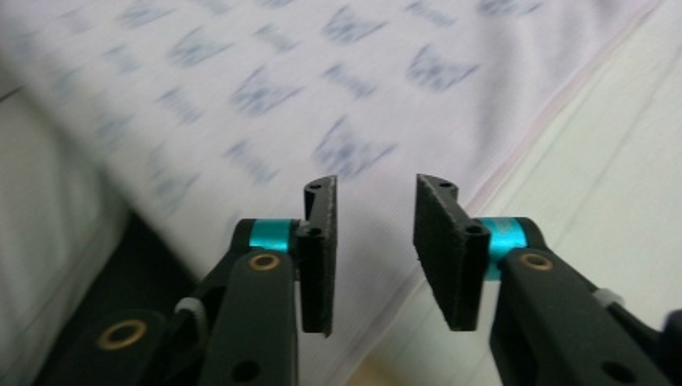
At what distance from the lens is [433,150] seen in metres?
0.14

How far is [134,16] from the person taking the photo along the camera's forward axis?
0.20 metres

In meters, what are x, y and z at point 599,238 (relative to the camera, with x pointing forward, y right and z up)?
(0.118, 0.088, -0.016)

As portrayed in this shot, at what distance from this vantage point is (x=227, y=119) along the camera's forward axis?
0.499 feet

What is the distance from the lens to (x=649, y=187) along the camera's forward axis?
125 mm

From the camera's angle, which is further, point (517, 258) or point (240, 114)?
point (240, 114)

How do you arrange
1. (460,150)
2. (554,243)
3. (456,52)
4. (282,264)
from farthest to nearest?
(456,52) > (460,150) > (554,243) > (282,264)

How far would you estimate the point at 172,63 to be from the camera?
0.17 m

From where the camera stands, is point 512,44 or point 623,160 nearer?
point 623,160

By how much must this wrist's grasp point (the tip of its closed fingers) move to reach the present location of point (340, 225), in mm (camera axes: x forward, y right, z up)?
(17, -9, -6)

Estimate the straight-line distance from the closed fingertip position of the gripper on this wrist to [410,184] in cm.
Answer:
3.0

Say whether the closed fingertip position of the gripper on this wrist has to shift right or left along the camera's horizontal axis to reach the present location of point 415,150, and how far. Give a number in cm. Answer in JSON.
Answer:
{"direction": "right", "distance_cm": 2.2}

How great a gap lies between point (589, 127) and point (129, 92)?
8.08 inches

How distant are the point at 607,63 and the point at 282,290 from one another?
0.18 metres

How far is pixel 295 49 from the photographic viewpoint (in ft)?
0.58

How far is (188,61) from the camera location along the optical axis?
0.17m

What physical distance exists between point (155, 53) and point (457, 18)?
0.513 feet

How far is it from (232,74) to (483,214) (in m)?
0.13

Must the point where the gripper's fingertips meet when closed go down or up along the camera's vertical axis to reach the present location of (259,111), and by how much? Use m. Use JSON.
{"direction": "up", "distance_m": 0.043}

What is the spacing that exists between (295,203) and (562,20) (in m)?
0.16

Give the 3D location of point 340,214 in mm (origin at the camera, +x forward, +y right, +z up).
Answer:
(131, 0, -8)

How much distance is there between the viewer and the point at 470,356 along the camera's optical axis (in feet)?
0.34

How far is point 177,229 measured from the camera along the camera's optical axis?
121mm

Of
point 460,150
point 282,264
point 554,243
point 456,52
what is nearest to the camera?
point 282,264

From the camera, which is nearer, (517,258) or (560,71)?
(517,258)

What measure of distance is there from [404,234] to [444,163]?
0.111 feet

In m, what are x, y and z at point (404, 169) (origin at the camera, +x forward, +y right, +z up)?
(0.138, 0.025, 0.009)
